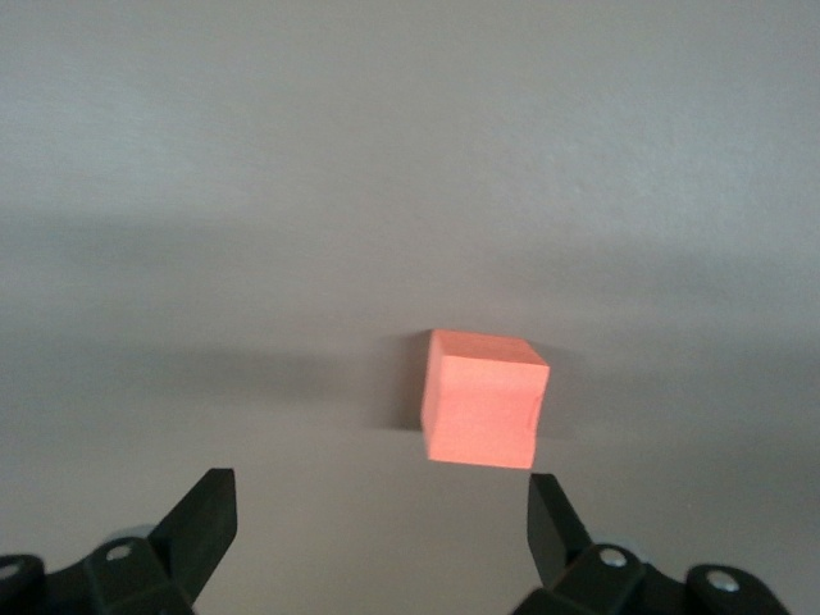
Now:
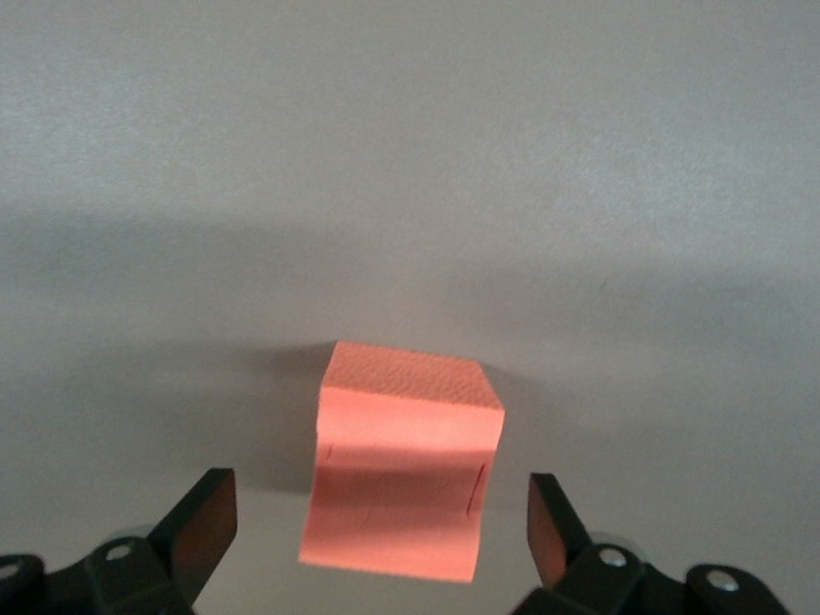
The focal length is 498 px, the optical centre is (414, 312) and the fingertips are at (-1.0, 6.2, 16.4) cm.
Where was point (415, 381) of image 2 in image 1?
[492, 351]
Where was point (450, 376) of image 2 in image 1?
[510, 348]
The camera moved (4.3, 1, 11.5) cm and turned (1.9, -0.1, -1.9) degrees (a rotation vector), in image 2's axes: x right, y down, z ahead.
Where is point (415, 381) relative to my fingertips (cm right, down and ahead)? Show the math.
Same point in image 1: (492, 351)
Lens distortion: small
Corrected for the turn = (492, 351) rotated by (-1.9, 0.1, 1.9) degrees = (492, 370)
Shift in x = 492 − 415 = 77 px
Pixels from centre = 492 − 414 = 78 px
Depth = (focal length × move right − pixels from centre × move ahead) / shift = (498 × 4.3 − 78 × 11.5) / 77 = (2141.4 − 897) / 77 = 1244.4 / 77 = 16.2 cm
Right of the camera = (x − centre x) × depth / focal length = (415 − 414) × 16.2 / 498 = 0.0 cm
Down from the camera = (y − centre y) × depth / focal length = (381 − 312) × 16.2 / 498 = 2.2 cm
Offset = (right, down, depth) − fingertips = (0.0, 2.2, 16.2) − (-1.0, 6.2, 16.4) = (1.0, -4.0, -0.2) cm
Would closing now pinch that exact spot? no
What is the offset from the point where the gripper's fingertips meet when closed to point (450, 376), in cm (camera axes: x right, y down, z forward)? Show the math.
Same point in image 1: (510, 348)
Lens distortion: small
Corrected for the turn = (510, 348) rotated by (-1.9, 0.1, 1.9) degrees = (510, 368)
Shift in x = 510 − 450 = 60 px
Pixels from centre = 510 − 414 = 96 px
Depth = (focal length × move right − pixels from centre × move ahead) / shift = (498 × 4.3 − 96 × 11.5) / 60 = (2141.4 − 1104) / 60 = 1037.4 / 60 = 17.3 cm
Right of the camera = (x − centre x) × depth / focal length = (450 − 414) × 17.3 / 498 = 1.3 cm
Down from the camera = (y − centre y) × depth / focal length = (376 − 312) × 17.3 / 498 = 2.2 cm
Offset = (right, down, depth) − fingertips = (1.3, 2.2, 17.3) − (-1.0, 6.2, 16.4) = (2.3, -4.0, 0.9) cm
Would closing now pinch that exact spot? no
